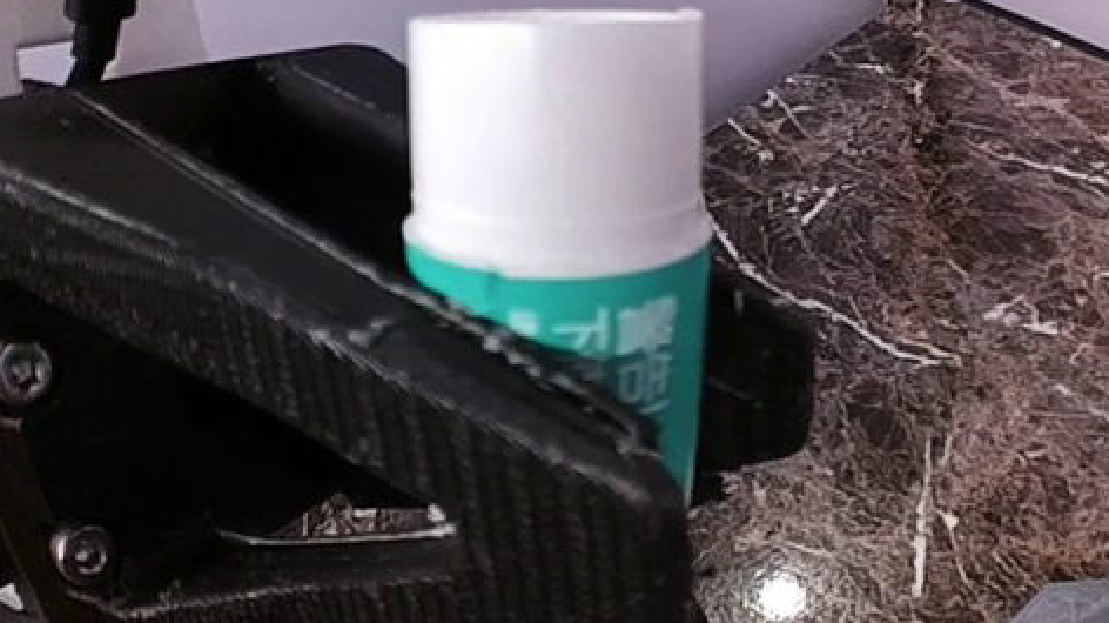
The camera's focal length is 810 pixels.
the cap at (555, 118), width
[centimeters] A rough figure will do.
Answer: That'd be about 2 cm.
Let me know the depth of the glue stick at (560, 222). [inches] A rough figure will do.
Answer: I'd estimate 2 in.
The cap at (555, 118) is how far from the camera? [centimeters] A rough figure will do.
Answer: 5 cm, roughly.
